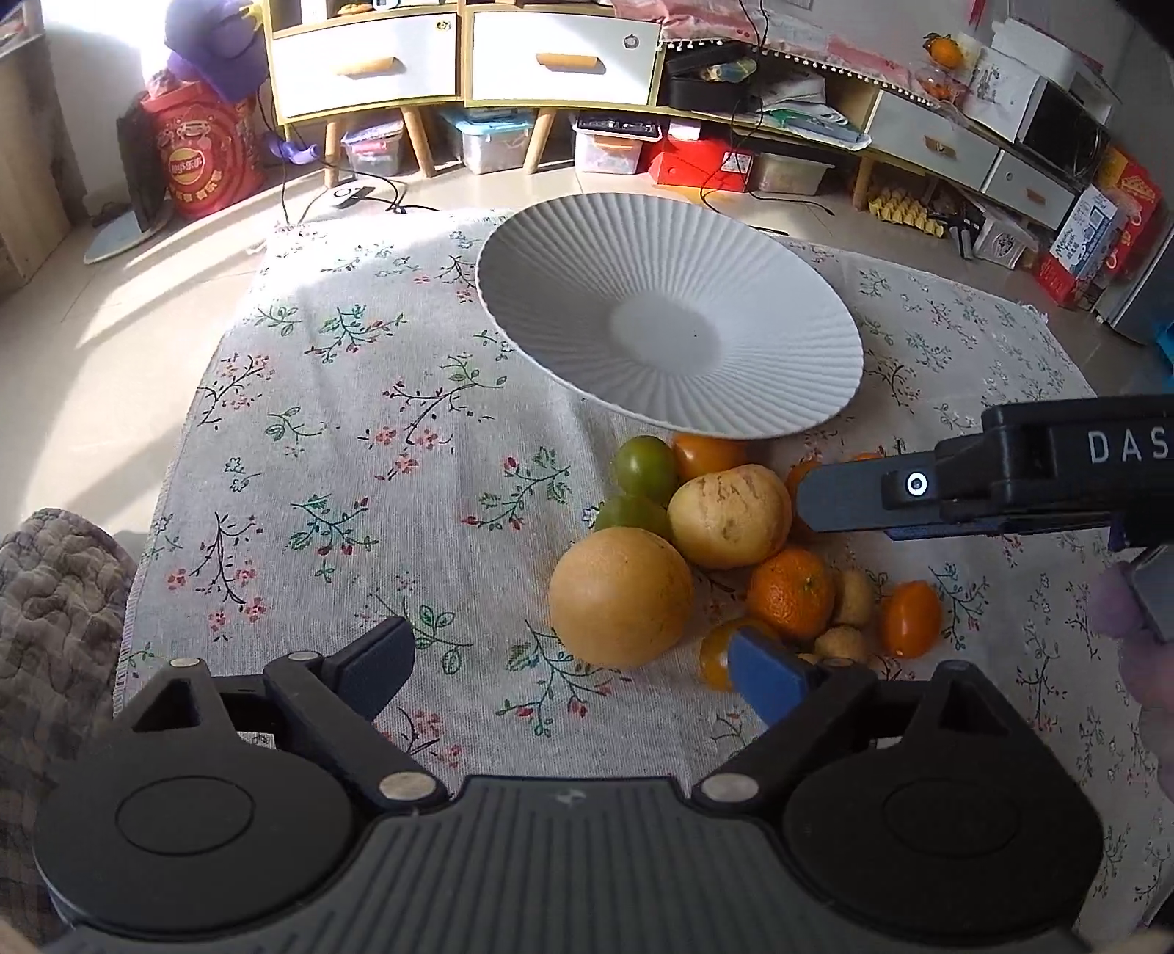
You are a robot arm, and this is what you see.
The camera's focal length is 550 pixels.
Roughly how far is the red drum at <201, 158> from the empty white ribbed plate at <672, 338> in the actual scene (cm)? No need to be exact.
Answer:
119 cm
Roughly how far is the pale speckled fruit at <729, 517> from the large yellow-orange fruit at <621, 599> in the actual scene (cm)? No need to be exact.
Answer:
5 cm
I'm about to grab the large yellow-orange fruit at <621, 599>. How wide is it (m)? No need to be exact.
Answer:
0.05 m
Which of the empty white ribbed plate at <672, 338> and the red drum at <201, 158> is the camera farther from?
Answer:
The red drum
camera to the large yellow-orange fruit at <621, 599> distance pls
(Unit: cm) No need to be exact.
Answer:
17 cm
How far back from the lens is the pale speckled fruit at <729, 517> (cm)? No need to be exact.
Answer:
19 cm
